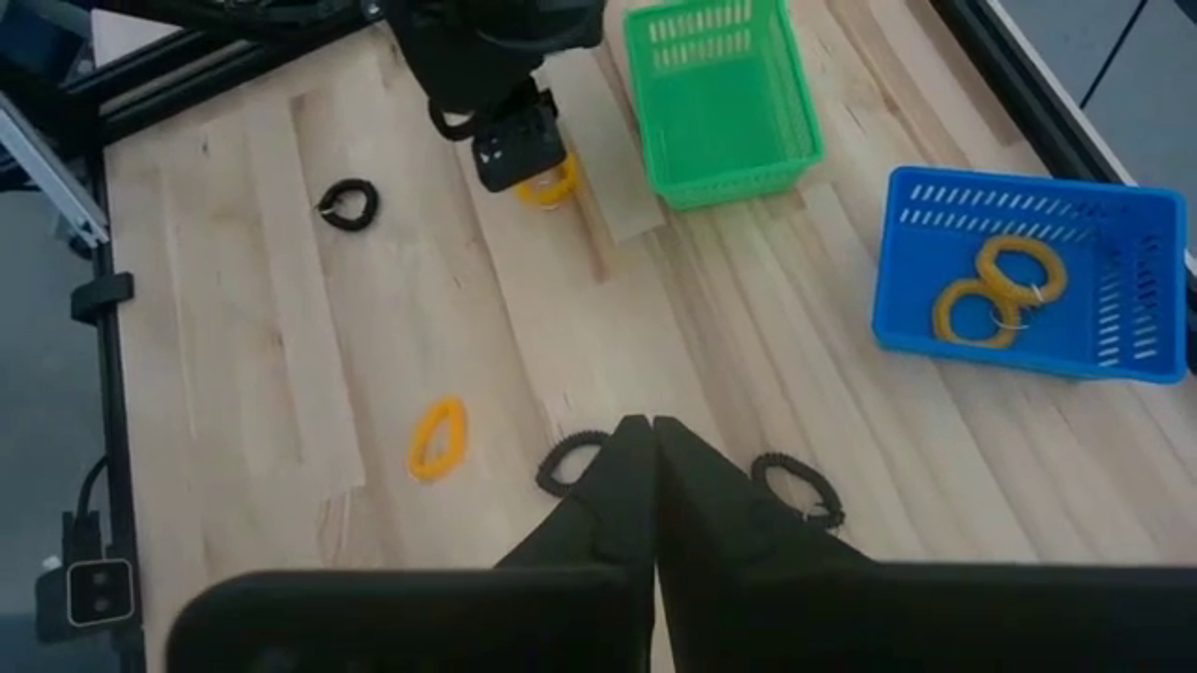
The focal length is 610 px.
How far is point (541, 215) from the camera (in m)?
0.476
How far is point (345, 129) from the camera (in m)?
0.539
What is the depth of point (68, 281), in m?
0.555
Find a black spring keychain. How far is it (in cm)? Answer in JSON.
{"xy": [795, 470], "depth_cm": 38.6}
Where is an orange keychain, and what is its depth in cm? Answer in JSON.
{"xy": [425, 468], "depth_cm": 43.7}
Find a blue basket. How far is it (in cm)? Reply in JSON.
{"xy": [1104, 335], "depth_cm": 36.5}
